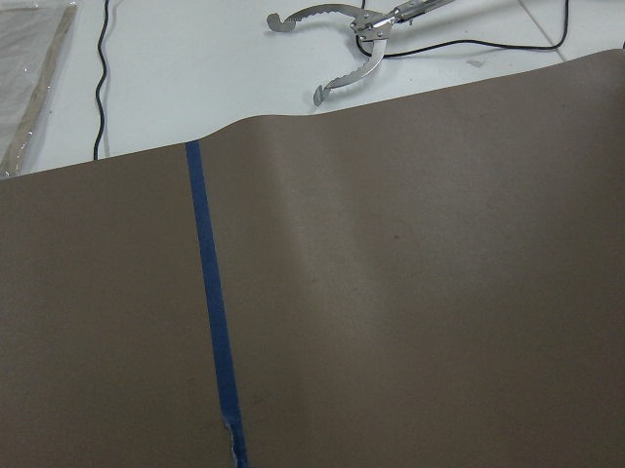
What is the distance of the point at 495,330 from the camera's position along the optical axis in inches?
10.34

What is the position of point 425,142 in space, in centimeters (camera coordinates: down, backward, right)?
(-6.8, -33.0, 8.2)

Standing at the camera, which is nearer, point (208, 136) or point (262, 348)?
point (262, 348)

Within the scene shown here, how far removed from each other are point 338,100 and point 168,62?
0.686ft

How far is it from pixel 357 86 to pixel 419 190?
24.3 cm

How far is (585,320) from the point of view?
0.26 meters

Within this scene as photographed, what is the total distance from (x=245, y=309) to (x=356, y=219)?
0.306ft

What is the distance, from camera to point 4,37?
1.828 ft

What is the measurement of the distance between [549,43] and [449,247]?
0.39m

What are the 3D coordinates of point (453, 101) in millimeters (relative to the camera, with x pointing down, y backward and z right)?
(-104, -348, 108)

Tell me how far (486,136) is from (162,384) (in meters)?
0.27

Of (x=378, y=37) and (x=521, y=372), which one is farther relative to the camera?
(x=378, y=37)

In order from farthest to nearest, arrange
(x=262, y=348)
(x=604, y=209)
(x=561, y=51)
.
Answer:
(x=561, y=51)
(x=604, y=209)
(x=262, y=348)

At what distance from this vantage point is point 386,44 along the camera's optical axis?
541mm

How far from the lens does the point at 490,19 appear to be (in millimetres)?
555

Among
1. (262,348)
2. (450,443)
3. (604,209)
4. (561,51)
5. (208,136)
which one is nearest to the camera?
(450,443)

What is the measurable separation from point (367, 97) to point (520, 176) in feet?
0.77

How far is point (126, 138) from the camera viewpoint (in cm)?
48.1

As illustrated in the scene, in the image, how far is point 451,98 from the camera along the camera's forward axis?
350 mm

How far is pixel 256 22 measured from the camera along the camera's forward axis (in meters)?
0.56

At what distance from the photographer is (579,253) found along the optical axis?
284mm

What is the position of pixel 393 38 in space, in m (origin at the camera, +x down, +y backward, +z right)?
(-0.239, -0.546, 0.096)

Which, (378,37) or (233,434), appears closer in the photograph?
(233,434)
